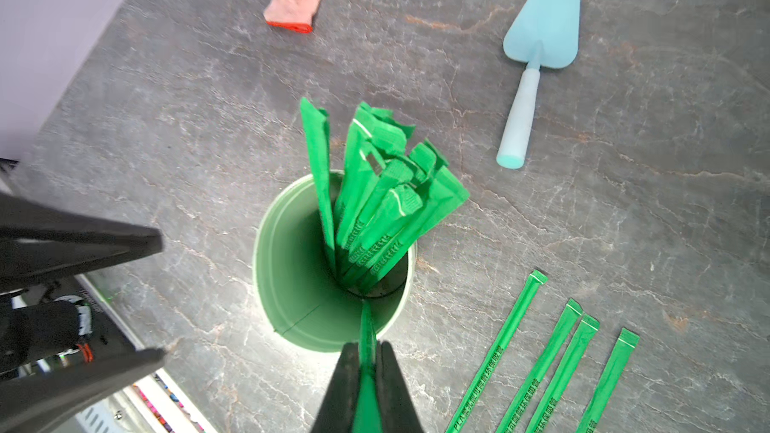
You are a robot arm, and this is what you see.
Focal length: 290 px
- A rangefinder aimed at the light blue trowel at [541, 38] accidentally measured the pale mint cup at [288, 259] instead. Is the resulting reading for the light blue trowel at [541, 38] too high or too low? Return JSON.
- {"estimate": "too low"}
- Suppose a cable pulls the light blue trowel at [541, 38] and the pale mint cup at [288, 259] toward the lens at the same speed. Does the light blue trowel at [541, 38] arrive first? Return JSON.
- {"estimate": "no"}
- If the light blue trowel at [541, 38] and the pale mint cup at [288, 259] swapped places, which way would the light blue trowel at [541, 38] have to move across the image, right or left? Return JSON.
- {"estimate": "left"}
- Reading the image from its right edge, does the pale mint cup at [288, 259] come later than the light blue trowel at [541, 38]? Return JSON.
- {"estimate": "yes"}
